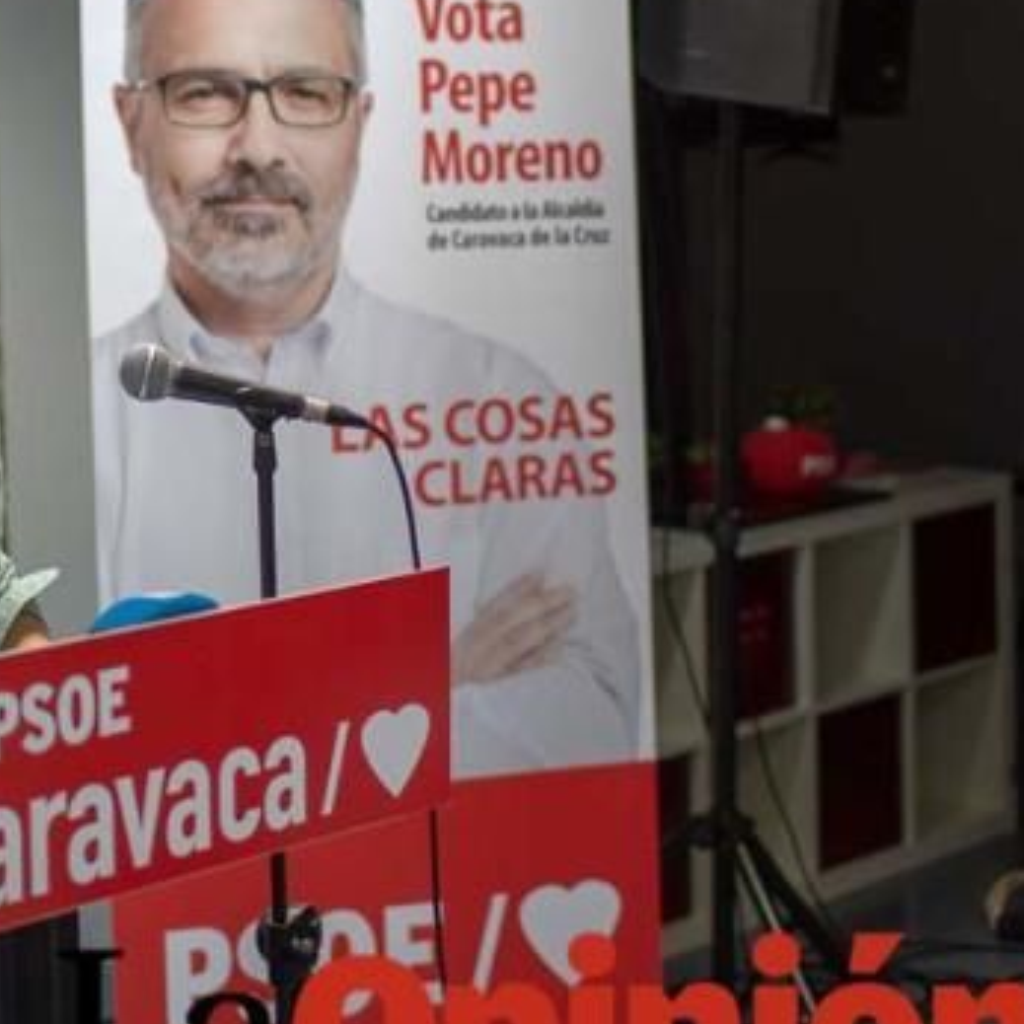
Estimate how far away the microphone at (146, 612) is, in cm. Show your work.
Opposite edges: (91, 623), (217, 601)
Actual size parallel to the image plane ≈ 10.3 cm
Apparent size = √((217 − 91)² + (623 − 601)²) = 128 px
Focal length ≈ 2620 px
Depth = focal length × actual size / apparent size = 2620 × 10.3 / 128 = 210.8 cm
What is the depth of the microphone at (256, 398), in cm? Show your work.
Opposite edges: (117, 369), (368, 419)
Actual size parallel to the image plane ≈ 24.5 cm
Apparent size = √((368 − 117)² + (419 − 369)²) = 256 px
Depth = focal length × actual size / apparent size = 2620 × 24.5 / 256 = 250.7 cm
